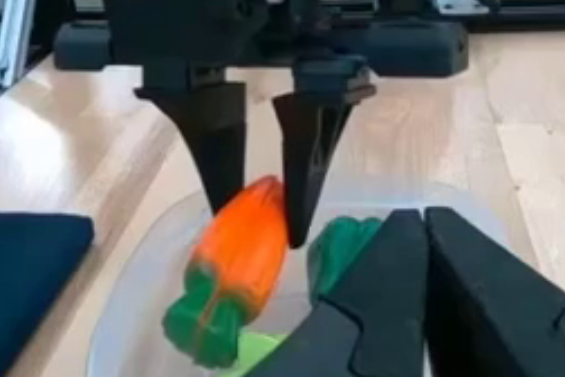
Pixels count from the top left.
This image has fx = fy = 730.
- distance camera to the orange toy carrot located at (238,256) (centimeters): 29.9
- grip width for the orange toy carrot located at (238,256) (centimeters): 3.8
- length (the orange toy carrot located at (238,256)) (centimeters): 8.8
